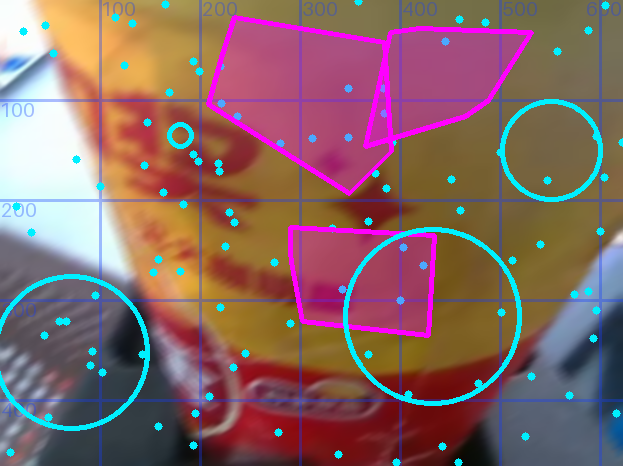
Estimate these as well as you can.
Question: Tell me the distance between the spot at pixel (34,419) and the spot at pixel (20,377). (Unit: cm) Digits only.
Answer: 2.7

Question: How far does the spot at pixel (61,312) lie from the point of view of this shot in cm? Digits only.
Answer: 27.4

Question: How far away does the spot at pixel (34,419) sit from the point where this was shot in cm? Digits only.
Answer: 28.9

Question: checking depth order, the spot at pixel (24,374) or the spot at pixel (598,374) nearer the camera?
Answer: spot at pixel (24,374)

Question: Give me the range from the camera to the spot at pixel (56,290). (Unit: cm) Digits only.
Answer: 27.0

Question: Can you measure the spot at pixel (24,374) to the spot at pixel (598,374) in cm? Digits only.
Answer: 57.9

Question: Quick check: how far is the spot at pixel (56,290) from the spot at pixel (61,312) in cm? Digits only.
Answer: 1.3

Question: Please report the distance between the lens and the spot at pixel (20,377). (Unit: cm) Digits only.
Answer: 30.2

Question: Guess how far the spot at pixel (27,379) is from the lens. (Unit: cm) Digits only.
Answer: 30.2

